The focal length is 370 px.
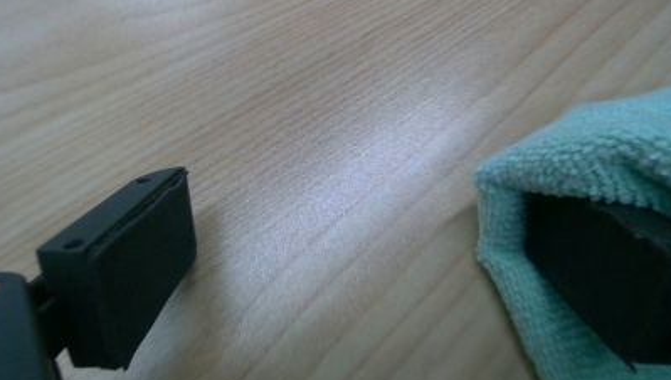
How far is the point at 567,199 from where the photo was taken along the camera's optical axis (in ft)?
0.244

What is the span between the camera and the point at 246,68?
12.4cm

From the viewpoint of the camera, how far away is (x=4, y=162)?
0.107 m

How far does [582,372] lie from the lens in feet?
0.253

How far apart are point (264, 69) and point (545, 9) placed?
11.1cm

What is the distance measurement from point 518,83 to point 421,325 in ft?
0.291

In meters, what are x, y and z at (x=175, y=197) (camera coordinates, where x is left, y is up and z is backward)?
(0.035, -0.002, -0.081)

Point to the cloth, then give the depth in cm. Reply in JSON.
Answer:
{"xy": [602, 162], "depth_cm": 6.7}

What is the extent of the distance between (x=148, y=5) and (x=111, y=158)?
0.206 feet

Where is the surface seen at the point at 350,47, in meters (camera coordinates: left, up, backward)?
(-0.005, 0.050, -0.129)

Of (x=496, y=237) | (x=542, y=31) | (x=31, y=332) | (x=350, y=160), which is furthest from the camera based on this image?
(x=542, y=31)

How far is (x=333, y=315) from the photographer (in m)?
0.094

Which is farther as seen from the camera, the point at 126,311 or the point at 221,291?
the point at 221,291

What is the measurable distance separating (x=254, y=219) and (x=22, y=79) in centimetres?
9.2

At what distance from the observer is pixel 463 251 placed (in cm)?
10.2

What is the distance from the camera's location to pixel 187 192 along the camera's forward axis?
0.281ft

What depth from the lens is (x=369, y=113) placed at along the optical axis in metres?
0.118

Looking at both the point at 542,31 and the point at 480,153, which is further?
the point at 542,31
